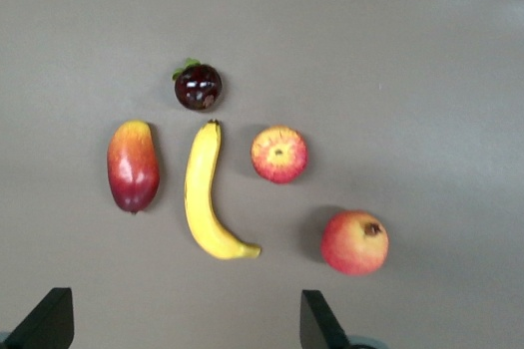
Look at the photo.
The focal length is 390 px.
- From the tips of the fingers, how far is it to the apple at 354,243 in millimeters?
= 336
- fingers to the banana how far
Measure in millimeters.
= 347
